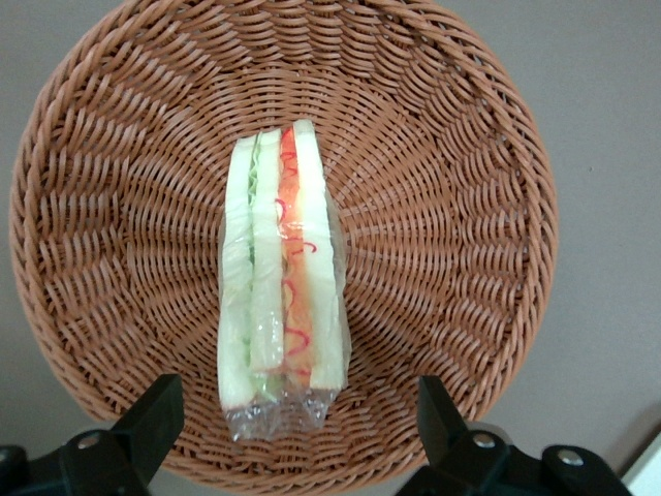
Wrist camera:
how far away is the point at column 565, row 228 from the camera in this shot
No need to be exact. Around 269 mm.
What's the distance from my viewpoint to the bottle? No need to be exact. I don't see the bottle anywhere in the frame.
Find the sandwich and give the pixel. column 280, row 280
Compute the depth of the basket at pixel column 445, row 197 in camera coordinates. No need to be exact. Around 251 mm.
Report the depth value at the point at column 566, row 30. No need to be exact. Around 251 mm.
